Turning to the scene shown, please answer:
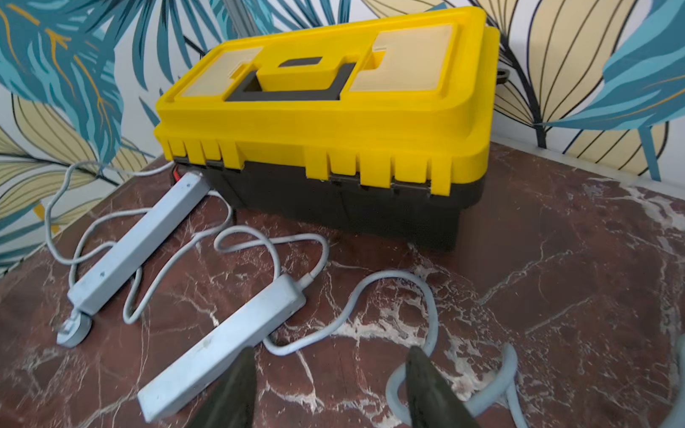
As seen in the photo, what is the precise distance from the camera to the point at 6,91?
45.3cm

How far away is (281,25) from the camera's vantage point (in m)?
0.603

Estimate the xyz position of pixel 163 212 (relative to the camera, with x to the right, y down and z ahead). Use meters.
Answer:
(-0.280, -0.003, 0.430)

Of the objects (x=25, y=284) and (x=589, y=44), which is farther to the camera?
(x=25, y=284)

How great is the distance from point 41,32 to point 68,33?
0.120 ft

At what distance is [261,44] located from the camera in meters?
0.338

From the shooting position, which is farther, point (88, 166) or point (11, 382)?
point (88, 166)

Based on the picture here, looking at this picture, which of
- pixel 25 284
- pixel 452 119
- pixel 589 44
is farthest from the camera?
pixel 25 284

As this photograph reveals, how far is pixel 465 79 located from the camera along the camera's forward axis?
0.196 metres

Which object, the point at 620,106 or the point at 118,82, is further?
the point at 118,82

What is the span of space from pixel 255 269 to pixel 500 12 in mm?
415

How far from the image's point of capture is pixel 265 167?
0.280 meters

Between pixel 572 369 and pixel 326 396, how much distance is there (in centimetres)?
20.7

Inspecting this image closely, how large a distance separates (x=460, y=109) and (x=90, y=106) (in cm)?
70.4

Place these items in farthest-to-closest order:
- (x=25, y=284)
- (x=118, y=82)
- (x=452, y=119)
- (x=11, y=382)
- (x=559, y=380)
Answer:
1. (x=118, y=82)
2. (x=25, y=284)
3. (x=11, y=382)
4. (x=559, y=380)
5. (x=452, y=119)

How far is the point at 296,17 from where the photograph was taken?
554 millimetres

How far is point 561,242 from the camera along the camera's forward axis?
0.997ft

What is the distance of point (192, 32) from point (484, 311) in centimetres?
75.4

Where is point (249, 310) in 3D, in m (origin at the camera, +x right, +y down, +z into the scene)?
(-0.093, 0.088, 0.282)

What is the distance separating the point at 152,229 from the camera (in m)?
0.415

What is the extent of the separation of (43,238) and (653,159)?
1022 millimetres

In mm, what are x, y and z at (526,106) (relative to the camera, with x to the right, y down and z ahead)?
(239, -132, 377)

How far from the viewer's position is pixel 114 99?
565 mm
